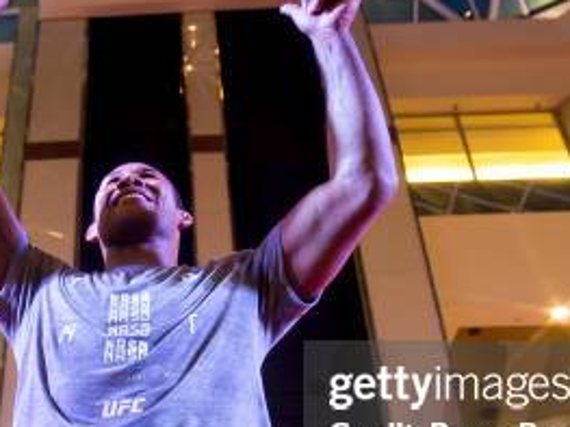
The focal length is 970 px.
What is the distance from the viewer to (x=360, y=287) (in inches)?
494

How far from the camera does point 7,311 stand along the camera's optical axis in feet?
7.46

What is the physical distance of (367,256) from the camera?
13076mm

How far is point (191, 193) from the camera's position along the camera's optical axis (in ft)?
40.8

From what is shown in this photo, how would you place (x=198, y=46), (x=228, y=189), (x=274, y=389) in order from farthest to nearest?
(x=198, y=46), (x=228, y=189), (x=274, y=389)

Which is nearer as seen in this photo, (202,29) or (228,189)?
(228,189)

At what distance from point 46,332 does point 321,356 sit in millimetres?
9026

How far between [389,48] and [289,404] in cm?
1195

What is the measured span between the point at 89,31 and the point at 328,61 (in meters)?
13.8

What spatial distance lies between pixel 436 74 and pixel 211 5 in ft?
21.3

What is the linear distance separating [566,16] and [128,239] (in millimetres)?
19740

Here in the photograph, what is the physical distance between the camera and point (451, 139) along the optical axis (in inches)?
830

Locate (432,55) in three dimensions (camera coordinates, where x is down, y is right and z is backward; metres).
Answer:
(-3.27, 3.02, -20.75)

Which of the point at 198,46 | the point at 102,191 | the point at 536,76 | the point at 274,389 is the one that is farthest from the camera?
the point at 536,76

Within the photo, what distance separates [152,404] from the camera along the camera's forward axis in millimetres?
1872

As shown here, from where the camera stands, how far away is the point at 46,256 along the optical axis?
2.40m

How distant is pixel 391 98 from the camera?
2064 cm

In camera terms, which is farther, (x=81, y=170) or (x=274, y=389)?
(x=81, y=170)

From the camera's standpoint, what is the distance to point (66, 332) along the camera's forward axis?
208 cm

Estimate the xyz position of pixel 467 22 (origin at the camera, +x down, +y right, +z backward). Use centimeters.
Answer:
(-397, 376, -2102)

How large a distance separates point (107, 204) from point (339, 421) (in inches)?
340

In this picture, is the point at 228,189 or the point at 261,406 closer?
the point at 261,406

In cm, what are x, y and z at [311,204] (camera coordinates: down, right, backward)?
(-2, 5, -215)
